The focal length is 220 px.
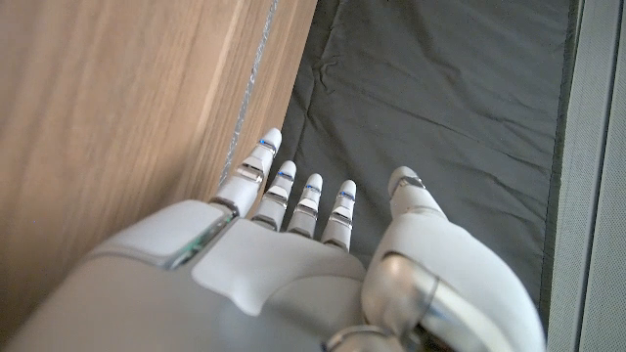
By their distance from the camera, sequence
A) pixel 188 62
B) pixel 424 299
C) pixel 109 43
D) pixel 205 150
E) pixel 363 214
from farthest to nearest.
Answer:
pixel 363 214 → pixel 205 150 → pixel 188 62 → pixel 109 43 → pixel 424 299

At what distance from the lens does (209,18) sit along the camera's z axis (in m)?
0.168

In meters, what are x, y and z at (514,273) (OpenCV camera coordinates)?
(0.553, 0.230, 0.605)

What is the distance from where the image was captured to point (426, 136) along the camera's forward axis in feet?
1.961

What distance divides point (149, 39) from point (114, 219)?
9.8 centimetres

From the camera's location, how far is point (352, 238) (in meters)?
0.550

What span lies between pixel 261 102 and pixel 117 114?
24.7cm

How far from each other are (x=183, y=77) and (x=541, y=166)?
2.974 ft

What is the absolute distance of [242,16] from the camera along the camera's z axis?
0.706ft

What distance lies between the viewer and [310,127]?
1.837 ft

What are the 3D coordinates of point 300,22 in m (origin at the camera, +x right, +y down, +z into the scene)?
(-0.034, -0.324, 0.473)

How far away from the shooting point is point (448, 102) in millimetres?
613

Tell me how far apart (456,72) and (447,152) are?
0.708 feet

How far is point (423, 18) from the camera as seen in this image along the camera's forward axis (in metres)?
0.621

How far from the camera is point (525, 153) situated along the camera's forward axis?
25.23 inches

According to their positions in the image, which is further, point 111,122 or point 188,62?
point 188,62

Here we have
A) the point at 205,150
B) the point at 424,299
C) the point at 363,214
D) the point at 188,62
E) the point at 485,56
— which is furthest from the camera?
the point at 485,56

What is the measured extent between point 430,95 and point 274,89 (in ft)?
1.487

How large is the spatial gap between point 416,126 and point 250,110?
0.467 metres

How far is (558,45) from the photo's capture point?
0.677 metres

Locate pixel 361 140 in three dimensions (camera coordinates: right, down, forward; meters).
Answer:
(0.118, -0.105, 0.570)

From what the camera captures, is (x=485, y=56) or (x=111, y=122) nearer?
(x=111, y=122)

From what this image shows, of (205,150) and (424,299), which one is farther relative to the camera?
(205,150)
